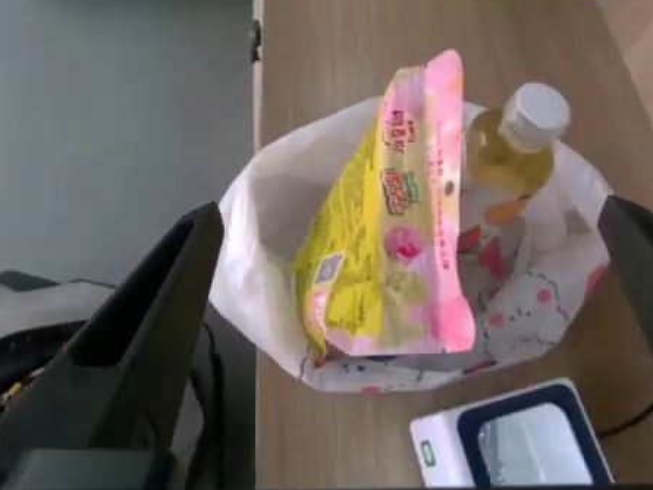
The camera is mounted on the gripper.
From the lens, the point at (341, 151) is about 0.426m away.
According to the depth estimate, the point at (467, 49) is 0.609m from the camera.
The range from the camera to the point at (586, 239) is 0.392m.
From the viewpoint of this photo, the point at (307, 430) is 0.374m away.
